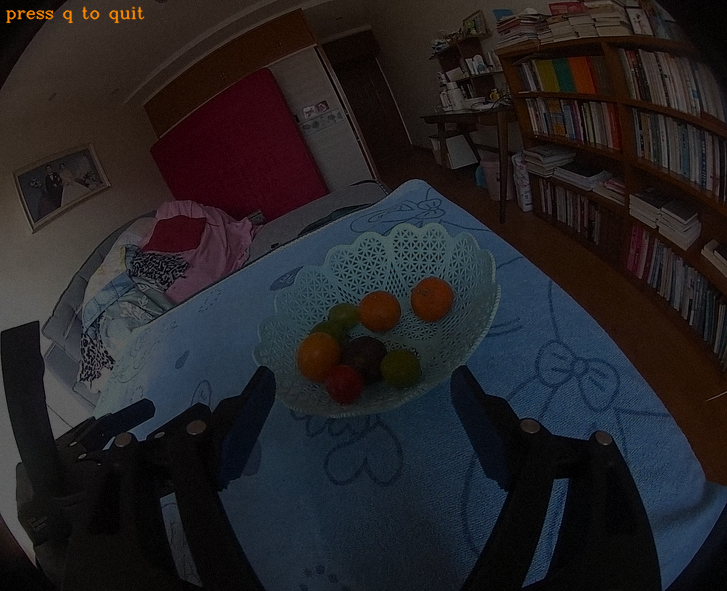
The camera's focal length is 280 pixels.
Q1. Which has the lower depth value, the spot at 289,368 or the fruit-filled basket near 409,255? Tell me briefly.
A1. That would be the spot at 289,368.

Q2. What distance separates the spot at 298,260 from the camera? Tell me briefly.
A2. The depth is 476 mm.

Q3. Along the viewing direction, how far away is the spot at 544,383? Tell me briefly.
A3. Maybe 164 mm.

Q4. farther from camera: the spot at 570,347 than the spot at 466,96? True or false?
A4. false

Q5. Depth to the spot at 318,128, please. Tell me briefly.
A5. That's 2880 mm.

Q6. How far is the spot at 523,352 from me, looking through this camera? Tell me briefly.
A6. It's roughly 190 mm from the lens.

